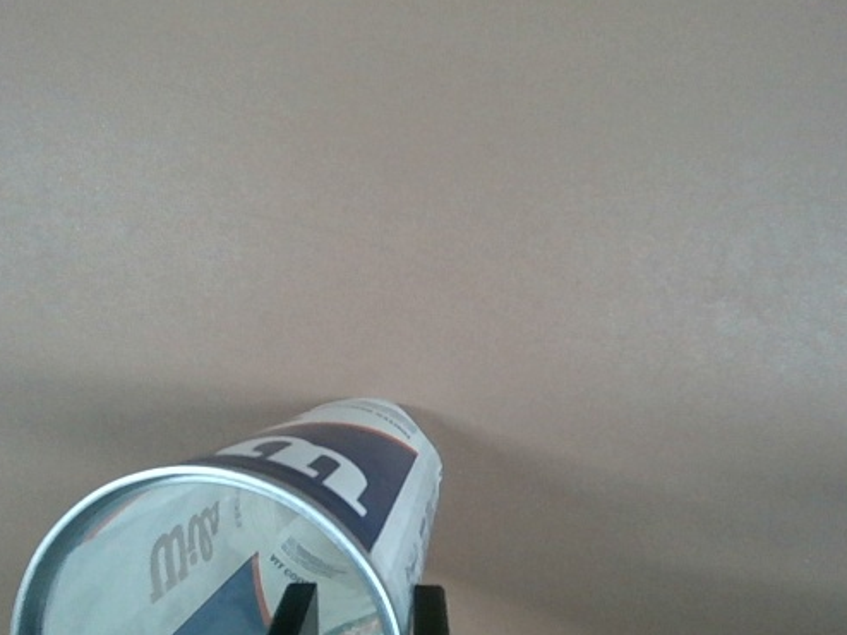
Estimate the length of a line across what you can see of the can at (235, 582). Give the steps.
Physical size ~ 8.0 cm
Edges: (39, 547), (408, 614)
Apparent size = sqrt((408 - 39)**2 + (614 - 547)**2) = 375 px
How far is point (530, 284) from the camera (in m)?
0.32
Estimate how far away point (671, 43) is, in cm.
30.2
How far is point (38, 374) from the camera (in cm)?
33.9
